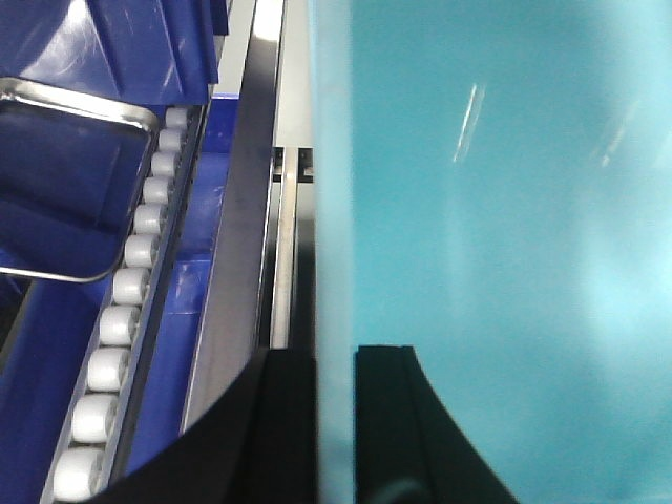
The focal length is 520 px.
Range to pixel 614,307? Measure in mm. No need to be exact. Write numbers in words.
One hundred ninety-seven millimetres
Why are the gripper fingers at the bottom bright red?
They aren't red; they're black.
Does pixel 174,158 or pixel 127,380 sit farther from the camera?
Pixel 174,158
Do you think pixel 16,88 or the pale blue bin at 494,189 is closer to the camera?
The pale blue bin at 494,189
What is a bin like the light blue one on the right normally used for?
It is normally used for holding, storing or carrying items.
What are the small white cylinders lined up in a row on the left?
They look like a row of small rollers set in a rail.
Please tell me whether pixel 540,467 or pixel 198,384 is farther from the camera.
Pixel 198,384
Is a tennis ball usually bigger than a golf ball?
Yes, a tennis ball is usually bigger than a golf ball.
